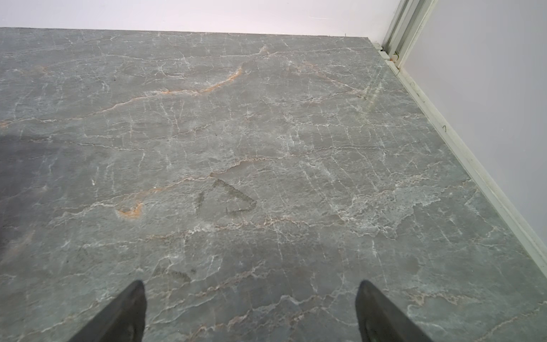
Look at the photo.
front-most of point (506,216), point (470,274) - point (470,274)
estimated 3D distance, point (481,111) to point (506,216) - 13.5 cm
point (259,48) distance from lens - 35.7 cm
